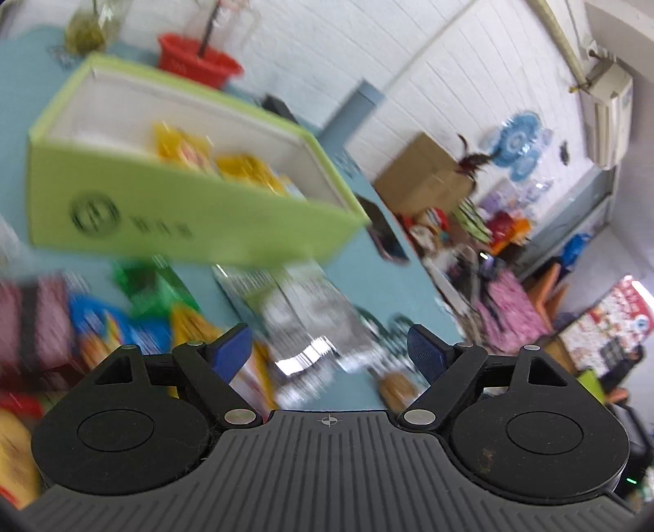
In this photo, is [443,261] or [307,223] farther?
[443,261]

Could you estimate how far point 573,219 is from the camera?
214.7 cm

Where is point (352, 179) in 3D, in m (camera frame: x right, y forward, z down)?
(0.043, 0.655, -0.170)

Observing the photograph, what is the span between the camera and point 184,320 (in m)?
0.170

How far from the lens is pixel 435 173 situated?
85.6 cm

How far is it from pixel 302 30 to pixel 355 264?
0.544 meters

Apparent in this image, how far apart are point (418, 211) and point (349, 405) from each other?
32.31 inches

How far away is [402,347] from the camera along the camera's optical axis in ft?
1.186

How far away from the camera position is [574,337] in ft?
6.363

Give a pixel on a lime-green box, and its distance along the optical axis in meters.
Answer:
[184,221], 0.194 meters

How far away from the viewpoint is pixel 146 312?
0.159 m

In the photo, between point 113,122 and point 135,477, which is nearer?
point 135,477

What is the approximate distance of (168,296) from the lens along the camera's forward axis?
170 millimetres

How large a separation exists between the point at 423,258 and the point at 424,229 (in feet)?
0.337

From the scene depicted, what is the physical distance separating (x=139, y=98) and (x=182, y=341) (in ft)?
0.792

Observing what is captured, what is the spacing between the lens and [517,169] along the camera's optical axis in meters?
1.267

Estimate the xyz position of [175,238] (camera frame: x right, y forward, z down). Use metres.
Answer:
(-0.116, 0.202, -0.013)

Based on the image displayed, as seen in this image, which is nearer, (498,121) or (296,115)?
(296,115)

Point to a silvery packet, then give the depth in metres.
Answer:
[294,311], 0.215 metres
